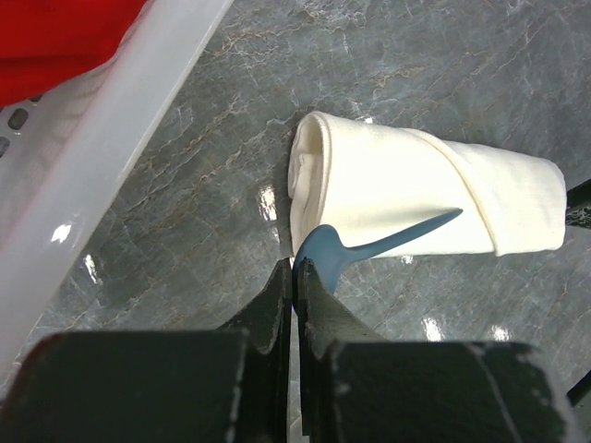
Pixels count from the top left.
farther from camera: the point at 173,61 or the point at 488,194? Reply in plain English.
Answer: Probably the point at 488,194.
Camera distance of the point at 555,355? Measure in centimetres. Reply in plain English.
Answer: Roughly 38.2 centimeters.
The point at 435,279 — depth? Measure in centimetres. Reply in plain English.
Answer: I'd say 29.9 centimeters.
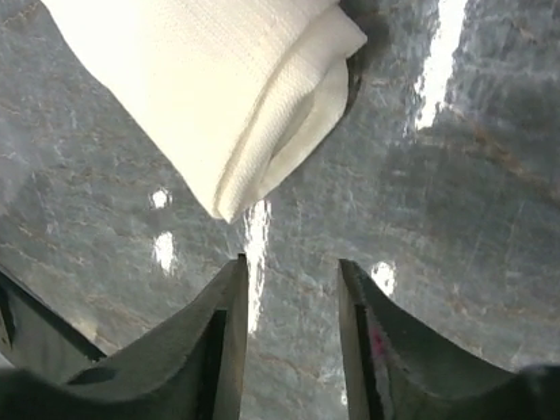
farther from camera: the point at 477,381 or the point at 513,240? Reply in plain English.
Answer: Probably the point at 513,240.
Camera distance of the point at 536,403? Measure in centimetres. Reply in plain English.
Answer: Roughly 3.4 centimeters.
The point at 521,119 — depth? Measure in centimetres. Reply in plain English.
Answer: I'd say 13.1 centimeters.
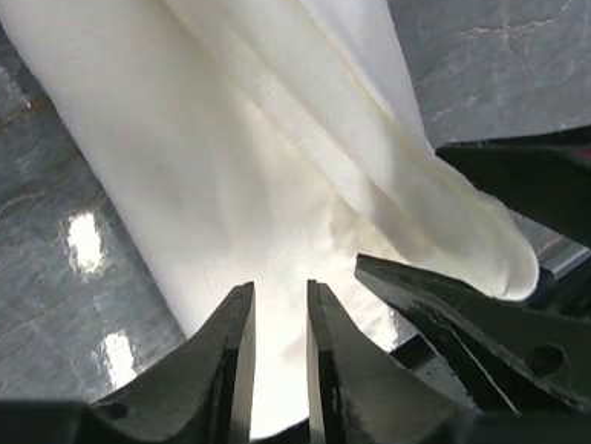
farther from camera: the point at 153,189 or the point at 518,186? Reply in plain English.
Answer: Probably the point at 518,186.
Camera distance of the point at 382,363? Measure in centimetres. Reply in plain English.
Answer: Roughly 9.7 centimeters.
The point at 386,288 — depth? Measure in centimetres. Reply in plain English.
Answer: I'd say 18.4 centimeters.
